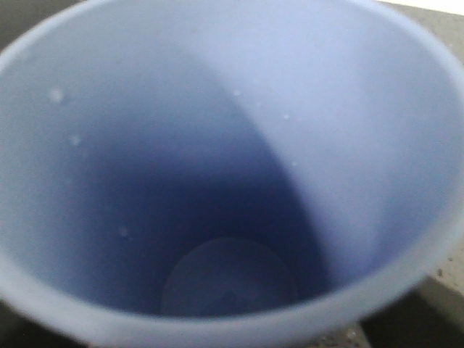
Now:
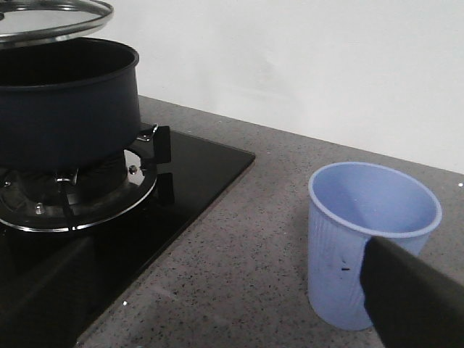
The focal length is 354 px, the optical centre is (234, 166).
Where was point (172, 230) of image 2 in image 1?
out of view
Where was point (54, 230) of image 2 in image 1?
out of view
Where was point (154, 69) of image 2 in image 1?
out of view
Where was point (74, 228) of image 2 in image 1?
out of view
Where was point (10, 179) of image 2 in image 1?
out of view
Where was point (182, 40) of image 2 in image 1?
out of view
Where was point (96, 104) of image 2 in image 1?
out of view
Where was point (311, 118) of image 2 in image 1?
out of view
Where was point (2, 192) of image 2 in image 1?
out of view
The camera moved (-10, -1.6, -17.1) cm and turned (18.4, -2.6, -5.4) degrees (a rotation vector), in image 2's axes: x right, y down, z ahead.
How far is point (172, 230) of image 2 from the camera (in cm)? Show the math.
Same point in image 1: out of view, so can't triangulate
Depth by eye ≈ 35.2 cm
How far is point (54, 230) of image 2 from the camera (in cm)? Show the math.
Same point in image 1: out of view, so can't triangulate
Depth by eye ≈ 34.1 cm
